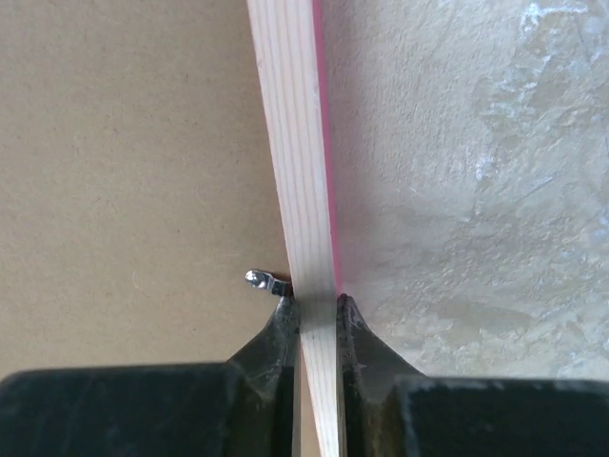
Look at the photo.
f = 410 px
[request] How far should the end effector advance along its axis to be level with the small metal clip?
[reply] 9 millimeters
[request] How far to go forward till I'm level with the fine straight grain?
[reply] 11 millimeters
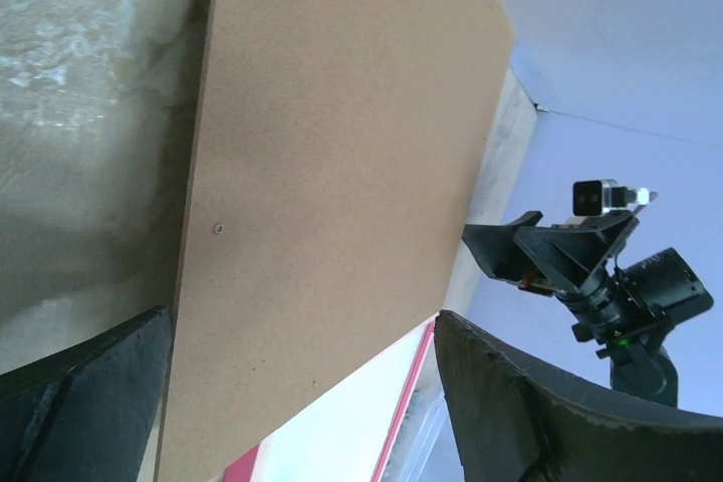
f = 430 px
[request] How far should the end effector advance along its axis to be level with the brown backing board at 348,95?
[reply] 129 millimeters
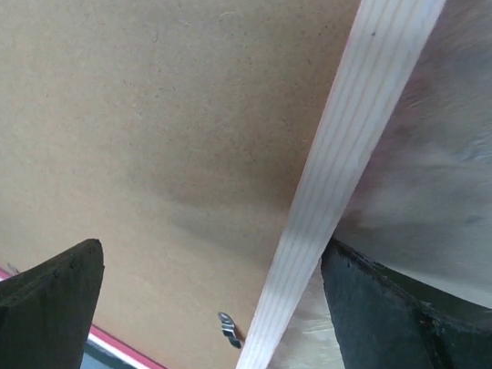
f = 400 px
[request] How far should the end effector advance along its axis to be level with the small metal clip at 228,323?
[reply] 9 millimeters
